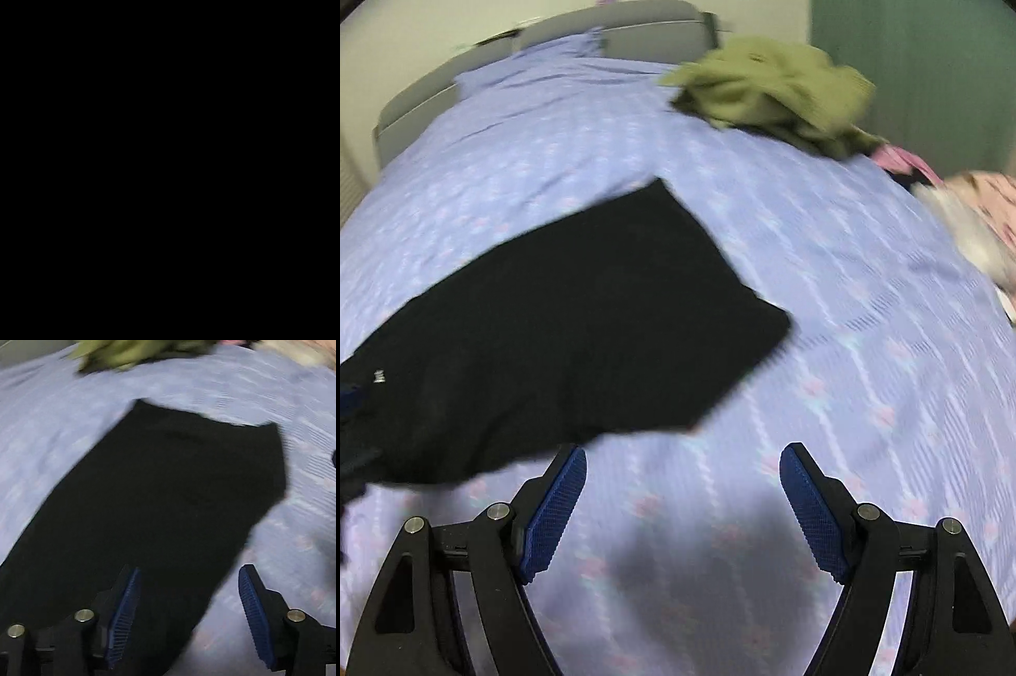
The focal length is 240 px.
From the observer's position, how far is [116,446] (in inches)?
14.13

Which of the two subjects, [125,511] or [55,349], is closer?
[125,511]

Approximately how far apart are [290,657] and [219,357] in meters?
0.666

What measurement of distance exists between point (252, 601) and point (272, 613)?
0.011 metres

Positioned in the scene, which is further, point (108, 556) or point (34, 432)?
point (34, 432)

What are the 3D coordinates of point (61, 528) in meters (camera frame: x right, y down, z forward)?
(-0.137, 0.025, 0.288)

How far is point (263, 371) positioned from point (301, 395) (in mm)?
124

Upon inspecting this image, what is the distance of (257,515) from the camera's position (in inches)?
9.96

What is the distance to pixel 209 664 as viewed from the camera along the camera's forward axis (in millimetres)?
181

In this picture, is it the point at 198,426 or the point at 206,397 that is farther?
the point at 206,397

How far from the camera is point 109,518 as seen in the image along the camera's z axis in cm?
28.3

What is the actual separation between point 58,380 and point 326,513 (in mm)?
864

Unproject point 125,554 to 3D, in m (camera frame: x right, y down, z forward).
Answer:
(-0.046, 0.049, 0.252)

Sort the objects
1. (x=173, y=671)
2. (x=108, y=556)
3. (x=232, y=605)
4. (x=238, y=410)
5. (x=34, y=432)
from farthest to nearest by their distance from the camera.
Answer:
(x=34, y=432)
(x=238, y=410)
(x=108, y=556)
(x=232, y=605)
(x=173, y=671)

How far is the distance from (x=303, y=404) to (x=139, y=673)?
19.09 inches

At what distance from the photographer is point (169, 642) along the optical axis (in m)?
0.193

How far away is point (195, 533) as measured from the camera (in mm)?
251

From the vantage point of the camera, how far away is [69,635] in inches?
2.45

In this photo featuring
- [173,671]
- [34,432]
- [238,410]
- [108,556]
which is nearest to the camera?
[173,671]

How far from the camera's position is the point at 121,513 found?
284mm

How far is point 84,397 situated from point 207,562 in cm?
50.1

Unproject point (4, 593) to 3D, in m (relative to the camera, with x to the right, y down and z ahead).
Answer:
(-0.210, 0.106, 0.241)

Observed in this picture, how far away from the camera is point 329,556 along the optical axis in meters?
0.213
